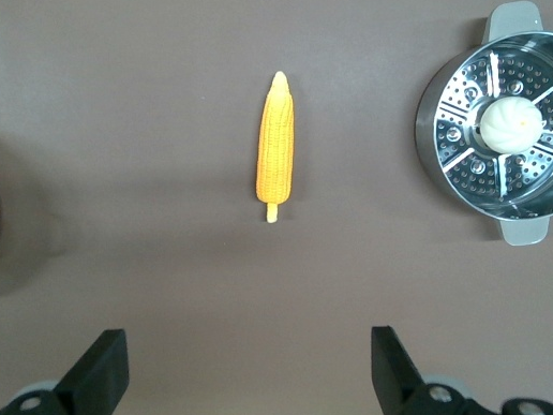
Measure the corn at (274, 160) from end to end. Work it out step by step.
True span ~ 20.8 cm
Endpoints: (270, 222), (281, 71)
Apparent span = sqrt((281 - 270)**2 + (222 - 71)**2) = 151 px
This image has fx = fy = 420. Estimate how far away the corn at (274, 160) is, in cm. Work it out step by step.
Distance = focal length * true span / apparent span = 420 * 20.8 / 151 = 57.9 cm
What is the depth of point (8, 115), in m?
0.603
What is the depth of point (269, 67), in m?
0.583
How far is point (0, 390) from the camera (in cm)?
66.9
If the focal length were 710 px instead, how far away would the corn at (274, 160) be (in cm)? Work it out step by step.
Distance = focal length * true span / apparent span = 710 * 20.8 / 151 = 97.8 cm
